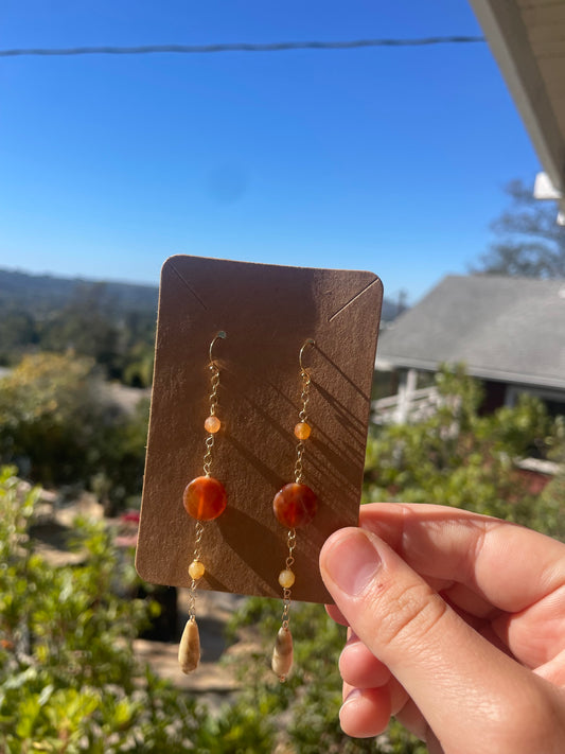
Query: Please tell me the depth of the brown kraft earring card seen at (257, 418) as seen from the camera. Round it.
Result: 18 centimeters.
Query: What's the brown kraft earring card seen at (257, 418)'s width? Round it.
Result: 6 centimeters.
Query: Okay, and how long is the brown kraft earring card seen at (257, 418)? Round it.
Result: 9 centimeters.
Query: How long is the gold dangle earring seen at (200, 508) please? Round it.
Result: 9 centimeters.
